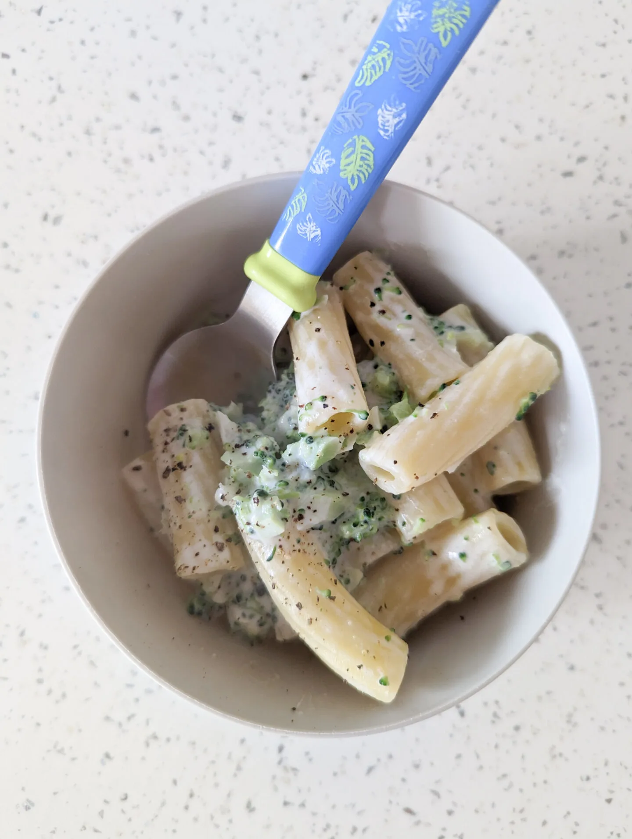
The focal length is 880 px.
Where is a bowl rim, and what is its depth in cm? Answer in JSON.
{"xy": [174, 687], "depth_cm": 18.2}
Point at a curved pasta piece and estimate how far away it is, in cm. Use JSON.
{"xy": [461, 415], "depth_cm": 19.4}
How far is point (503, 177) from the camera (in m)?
0.23
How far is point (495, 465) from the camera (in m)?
0.20
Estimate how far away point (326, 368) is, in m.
0.20
